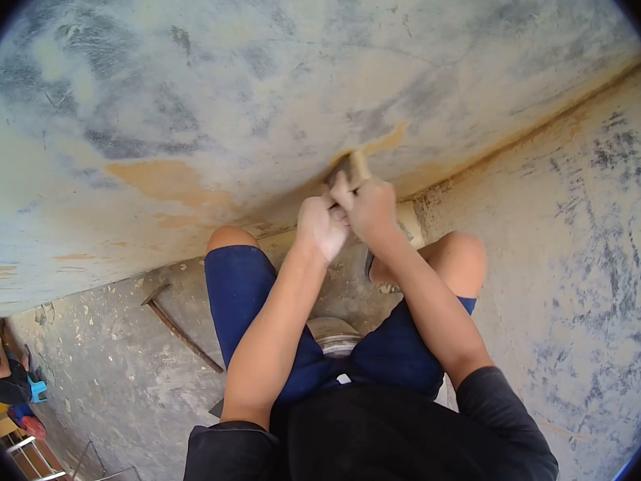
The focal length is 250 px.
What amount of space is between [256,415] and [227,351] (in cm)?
12.3

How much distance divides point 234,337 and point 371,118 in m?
0.348

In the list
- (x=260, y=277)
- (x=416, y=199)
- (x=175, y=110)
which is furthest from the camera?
(x=416, y=199)

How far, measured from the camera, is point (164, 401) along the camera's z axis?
78.1 centimetres

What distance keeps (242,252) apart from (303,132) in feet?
0.670

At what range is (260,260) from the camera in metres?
0.370

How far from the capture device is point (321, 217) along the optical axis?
1.128 feet

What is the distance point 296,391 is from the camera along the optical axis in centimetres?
36.1

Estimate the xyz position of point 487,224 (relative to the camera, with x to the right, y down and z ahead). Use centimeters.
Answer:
(43.4, -4.1, 53.5)

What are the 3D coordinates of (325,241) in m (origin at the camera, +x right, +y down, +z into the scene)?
(0.007, 0.002, 0.347)

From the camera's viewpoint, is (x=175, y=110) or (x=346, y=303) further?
(x=346, y=303)

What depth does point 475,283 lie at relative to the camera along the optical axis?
1.205ft

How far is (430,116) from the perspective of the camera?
239 millimetres

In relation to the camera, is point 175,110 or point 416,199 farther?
point 416,199

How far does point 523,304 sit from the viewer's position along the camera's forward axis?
1.426 feet

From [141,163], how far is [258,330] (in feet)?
0.839

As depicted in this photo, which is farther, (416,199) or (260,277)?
(416,199)

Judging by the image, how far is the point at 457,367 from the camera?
0.308 m

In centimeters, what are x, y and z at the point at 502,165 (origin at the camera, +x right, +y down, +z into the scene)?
(40.8, -16.7, 42.3)

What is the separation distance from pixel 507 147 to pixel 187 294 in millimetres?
1093

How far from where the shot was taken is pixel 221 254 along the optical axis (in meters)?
0.349

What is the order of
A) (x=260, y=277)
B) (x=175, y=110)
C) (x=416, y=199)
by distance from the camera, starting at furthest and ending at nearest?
1. (x=416, y=199)
2. (x=260, y=277)
3. (x=175, y=110)

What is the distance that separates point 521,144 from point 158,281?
1230 mm
